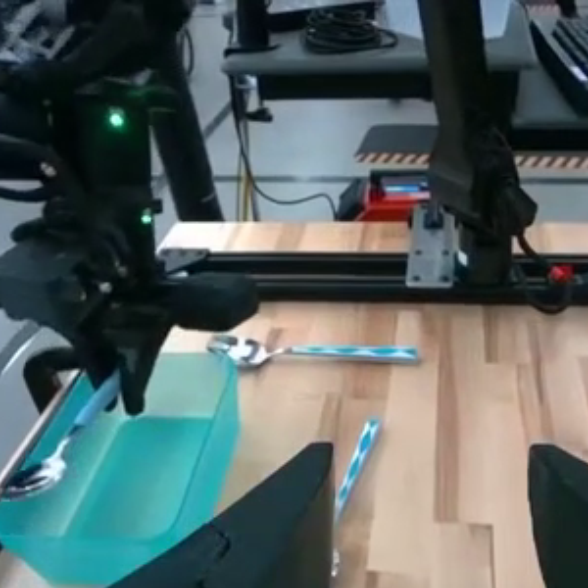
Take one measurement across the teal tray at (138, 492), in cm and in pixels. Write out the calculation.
Actual size: about 18.6 cm
Edges: (36, 571), (236, 392)
Apparent size = sqrt((236 - 36)^2 + (571 - 392)^2) = 268 px
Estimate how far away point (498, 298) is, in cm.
66.9
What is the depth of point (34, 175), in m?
0.36
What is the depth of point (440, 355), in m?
0.61
